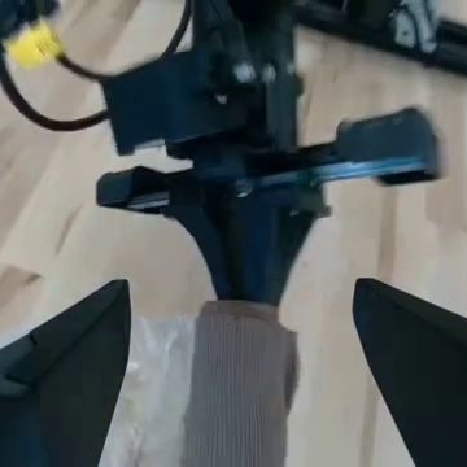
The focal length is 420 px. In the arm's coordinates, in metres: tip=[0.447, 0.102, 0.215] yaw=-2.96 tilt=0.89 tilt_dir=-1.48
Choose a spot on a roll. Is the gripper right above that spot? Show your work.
Roll: at (238, 376)
Spot straight below the gripper: (204, 375)
Offset right in the picture: about 0.014 m
Offset up in the picture: about -0.002 m
Picture right, in the arm's axes = (cos(yaw), sin(yaw)) = (cos(-2.96), sin(-2.96)) = (-0.984, -0.181)
Picture up, in the arm's axes = (-sin(yaw), cos(yaw)) = (0.181, -0.984)
Move = offset right * picture right + offset up * picture up = 0.014 * (-0.984, -0.181) + (-0.002) * (0.181, -0.984) = (-0.014, -0.001) m
Goal = tip + move = (0.447, 0.102) + (-0.014, -0.001) = (0.433, 0.101) m
Length of the move = sqrt((-0.014)^2 + (-0.001)^2) = 0.014 m
Lined up (within 0.02 m)? 0.014 < 0.02, so yes
